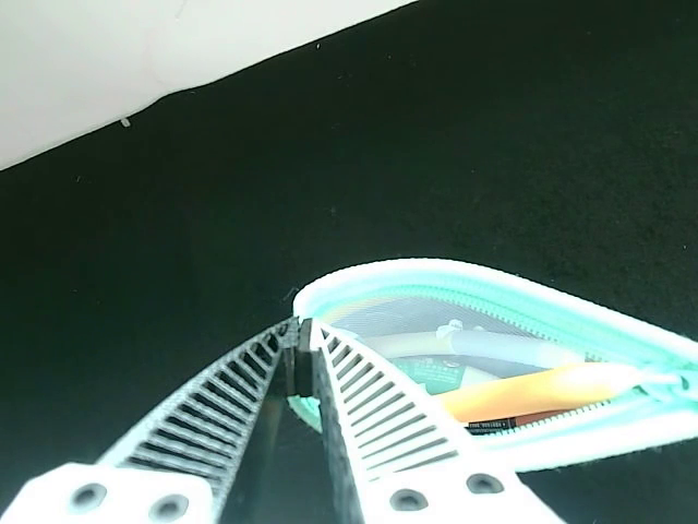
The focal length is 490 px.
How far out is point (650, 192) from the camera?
29.0 centimetres

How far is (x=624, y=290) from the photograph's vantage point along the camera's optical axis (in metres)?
0.286

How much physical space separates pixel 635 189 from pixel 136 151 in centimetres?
32.6

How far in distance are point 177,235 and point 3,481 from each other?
0.207 meters

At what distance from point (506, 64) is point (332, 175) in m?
0.130

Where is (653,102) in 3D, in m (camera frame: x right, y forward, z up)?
(0.183, 0.295, 0.095)

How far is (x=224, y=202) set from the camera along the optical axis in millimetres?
334

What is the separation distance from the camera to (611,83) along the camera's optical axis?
300 millimetres

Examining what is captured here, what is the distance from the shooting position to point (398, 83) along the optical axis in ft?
1.056

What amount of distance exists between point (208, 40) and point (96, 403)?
0.260 m

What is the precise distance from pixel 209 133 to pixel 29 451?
250 millimetres

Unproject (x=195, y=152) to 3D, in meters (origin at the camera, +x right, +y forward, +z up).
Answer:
(-0.106, 0.342, 0.075)

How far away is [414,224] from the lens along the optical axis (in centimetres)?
30.9

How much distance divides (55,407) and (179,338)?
10.0 centimetres

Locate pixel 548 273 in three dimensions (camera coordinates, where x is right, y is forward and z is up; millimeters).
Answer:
(119, 294, -7)

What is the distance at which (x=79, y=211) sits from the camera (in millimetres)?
352

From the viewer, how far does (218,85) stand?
34.5 cm

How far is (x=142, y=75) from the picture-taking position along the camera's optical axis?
353 mm
